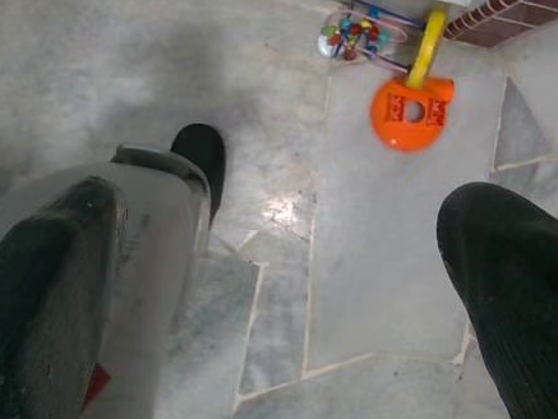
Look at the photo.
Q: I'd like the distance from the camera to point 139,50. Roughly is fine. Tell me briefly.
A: Around 59 centimeters.
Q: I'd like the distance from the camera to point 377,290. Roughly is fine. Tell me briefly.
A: Around 65 centimeters.
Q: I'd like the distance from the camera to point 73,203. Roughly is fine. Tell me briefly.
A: Around 8 centimeters.
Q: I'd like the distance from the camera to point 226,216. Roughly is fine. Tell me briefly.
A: Around 63 centimeters.
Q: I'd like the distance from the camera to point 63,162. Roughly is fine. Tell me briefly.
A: Around 60 centimeters.
